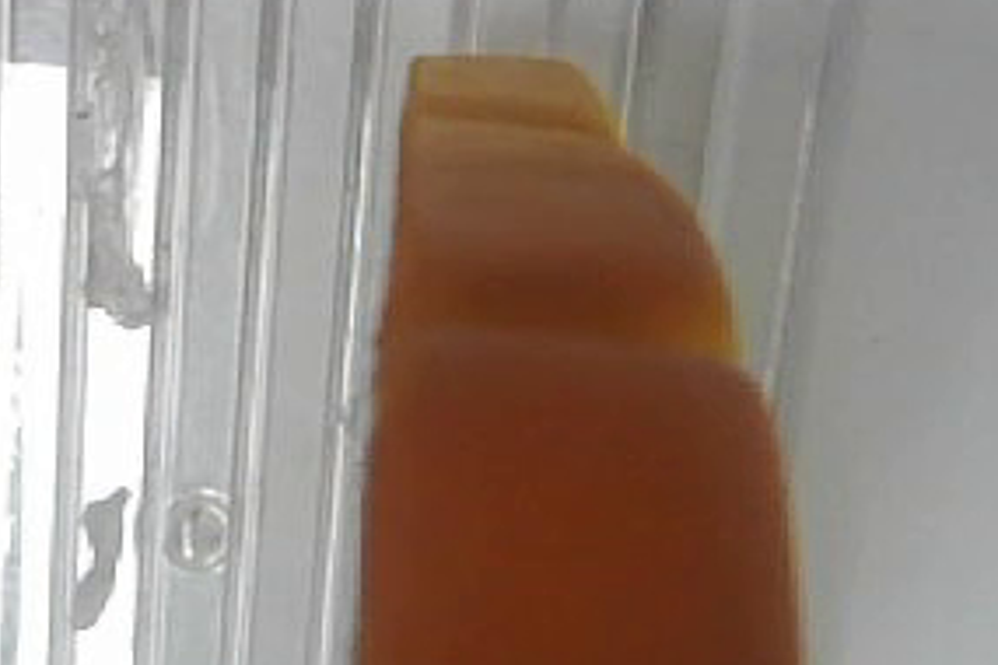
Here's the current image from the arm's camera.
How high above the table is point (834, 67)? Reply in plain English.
Point (834, 67) is 0.0 centimetres above the table.

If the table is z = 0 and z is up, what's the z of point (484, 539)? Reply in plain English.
Point (484, 539) is 13.1 centimetres above the table.

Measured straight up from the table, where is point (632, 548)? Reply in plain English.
Point (632, 548) is 13.0 centimetres above the table.

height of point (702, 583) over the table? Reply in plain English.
Measured up from the table, point (702, 583) is at 13.0 centimetres.

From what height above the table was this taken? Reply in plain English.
The lens's height over the table is 20.1 centimetres.

